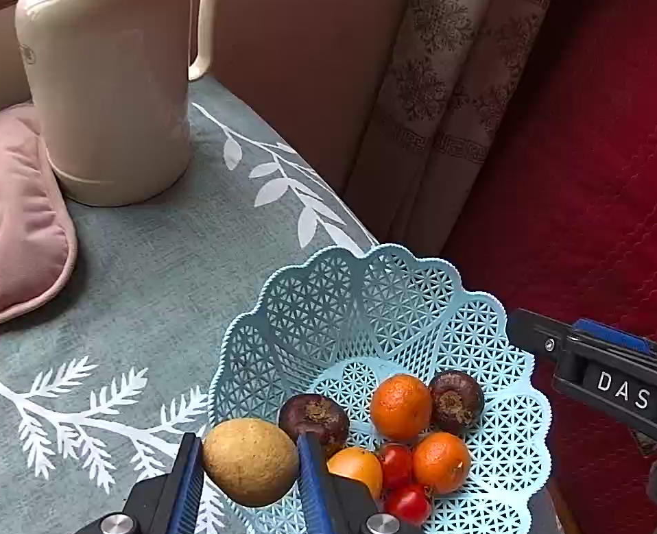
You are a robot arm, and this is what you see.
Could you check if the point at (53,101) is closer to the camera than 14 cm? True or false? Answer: False.
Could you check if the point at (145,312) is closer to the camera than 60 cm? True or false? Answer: True.
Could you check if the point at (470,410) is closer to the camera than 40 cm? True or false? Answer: True.
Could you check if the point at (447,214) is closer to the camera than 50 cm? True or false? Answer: False.
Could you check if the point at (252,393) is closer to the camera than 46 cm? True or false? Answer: True.
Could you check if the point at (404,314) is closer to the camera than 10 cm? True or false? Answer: False.
